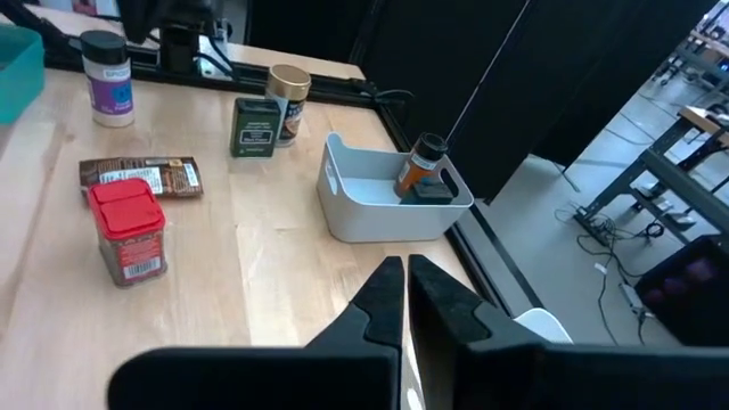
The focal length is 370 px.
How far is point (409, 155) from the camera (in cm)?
57.4
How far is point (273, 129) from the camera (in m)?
0.52
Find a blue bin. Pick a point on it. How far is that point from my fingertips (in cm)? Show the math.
Where the fingertips would meet: pixel (403, 269), depth: about 10.9 cm
Blue bin: pixel (21, 43), depth: about 46.1 cm
Forward = object depth - fingertip depth = 46.1 - 10.9 = 35.2 cm
Right of the fingertips: about -44.6 cm
Down from the fingertips: about -22.4 cm
Straight-line distance = sqrt(forward^2 + right^2 + down^2) = sqrt(35.2^2 + (-44.6)^2 + (-22.4)^2) = 61.1 cm
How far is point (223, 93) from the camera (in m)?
0.62
